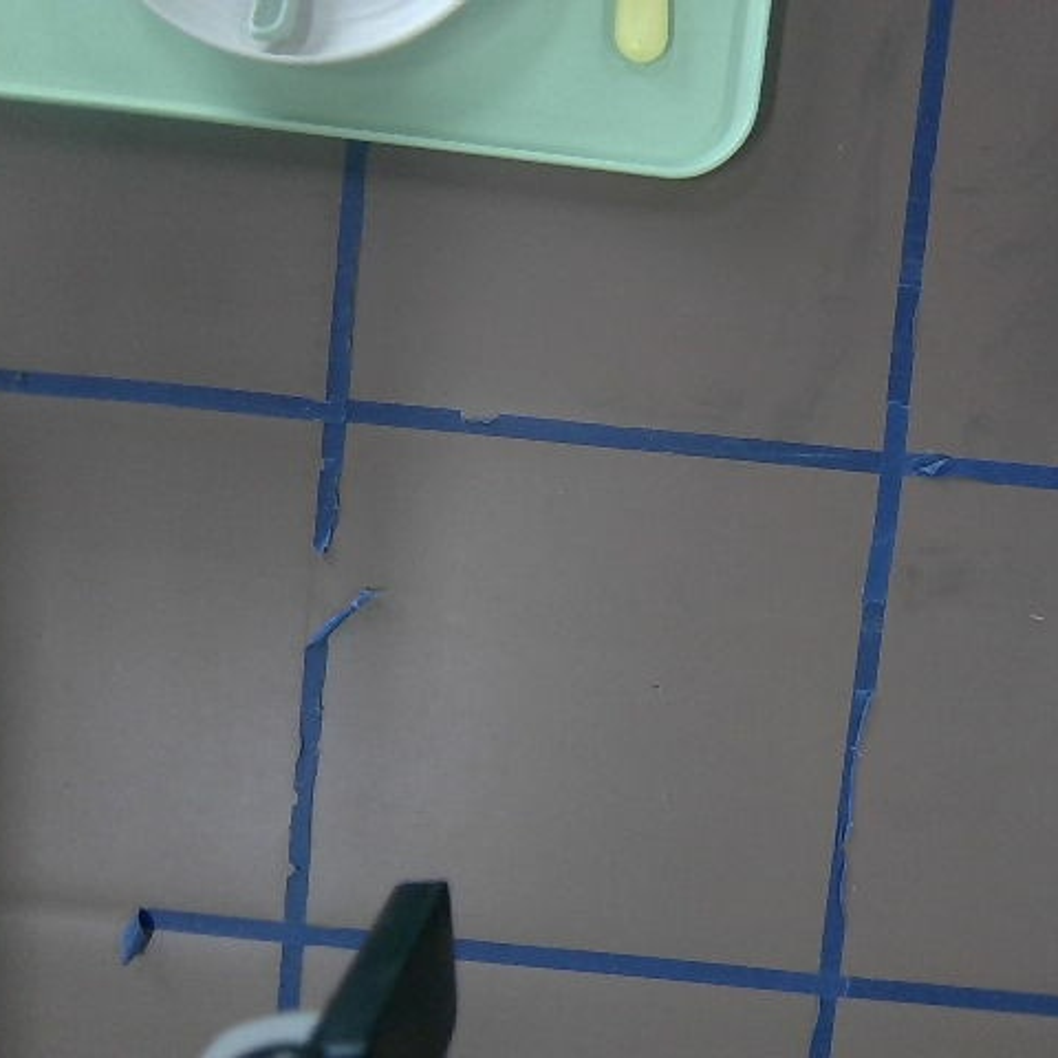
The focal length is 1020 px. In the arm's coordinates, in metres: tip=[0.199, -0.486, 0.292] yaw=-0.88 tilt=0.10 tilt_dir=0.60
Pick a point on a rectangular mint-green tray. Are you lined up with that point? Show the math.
Rectangular mint-green tray: at (516, 78)
Going straight down, the gripper lands at: (709, 658)
Error right in the image ≈ -0.077 m
Error up in the image ≈ 0.251 m
Image right, in the arm's axes = (cos(yaw), sin(yaw)) = (cos(-0.88), sin(-0.88)) = (0.637, -0.771)
Image up, in the arm's axes = (-sin(yaw), cos(yaw)) = (0.771, 0.637)
Move = error right × image right + error up × image up = -0.077 × (0.637, -0.771) + 0.251 × (0.771, 0.637) = (0.144, 0.219) m
Target = tip + move = (0.199, -0.486) + (0.144, 0.219) = (0.343, -0.267) m
Distance to move = √(0.144² + 0.219²) = 0.262 m
Lined up (within 0.02 m)? 0.262 ≥ 0.02, so no
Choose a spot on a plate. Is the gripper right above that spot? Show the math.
Plate: at (316, 38)
Going straight down, the gripper lands at: (709, 658)
Error right in the image ≈ -0.160 m
Error up in the image ≈ 0.269 m
Image right, in the arm's axes = (cos(yaw), sin(yaw)) = (cos(-0.88), sin(-0.88)) = (0.637, -0.771)
Image up, in the arm's axes = (-sin(yaw), cos(yaw)) = (0.771, 0.637)
Move = error right × image right + error up × image up = -0.160 × (0.637, -0.771) + 0.269 × (0.771, 0.637) = (0.105, 0.295) m
Target = tip + move = (0.199, -0.486) + (0.105, 0.295) = (0.304, -0.191) m
Distance to move = √(0.105² + 0.295²) = 0.313 m
Lined up (within 0.02 m)? 0.313 ≥ 0.02, so no
